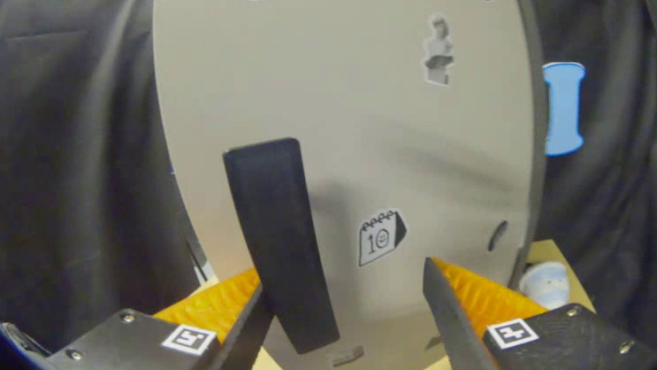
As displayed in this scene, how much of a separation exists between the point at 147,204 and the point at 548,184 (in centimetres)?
120.6

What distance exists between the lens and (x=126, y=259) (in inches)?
28.13

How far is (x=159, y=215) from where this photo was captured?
0.84 meters

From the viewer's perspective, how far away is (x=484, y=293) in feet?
0.33

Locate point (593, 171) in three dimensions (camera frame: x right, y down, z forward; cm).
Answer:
(77.1, -1.6, 58.4)

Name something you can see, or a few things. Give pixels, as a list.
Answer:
- pale grey cabinet door (347, 89)

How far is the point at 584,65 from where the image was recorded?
0.47 m

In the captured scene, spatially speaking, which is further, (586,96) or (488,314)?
(586,96)

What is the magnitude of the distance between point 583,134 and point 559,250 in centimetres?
40.9

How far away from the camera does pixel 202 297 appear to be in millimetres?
109

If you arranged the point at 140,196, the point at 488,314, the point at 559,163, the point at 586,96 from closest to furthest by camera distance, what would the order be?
the point at 488,314 < the point at 586,96 < the point at 559,163 < the point at 140,196

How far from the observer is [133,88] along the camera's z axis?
2.206 feet

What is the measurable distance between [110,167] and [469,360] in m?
0.90

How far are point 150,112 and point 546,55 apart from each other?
3.734 feet

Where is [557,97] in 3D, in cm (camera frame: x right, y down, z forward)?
(58.9, -24.1, 54.2)

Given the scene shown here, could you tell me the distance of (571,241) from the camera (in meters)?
0.70

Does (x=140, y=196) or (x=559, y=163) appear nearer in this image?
(x=559, y=163)

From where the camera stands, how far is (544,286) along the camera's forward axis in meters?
0.50
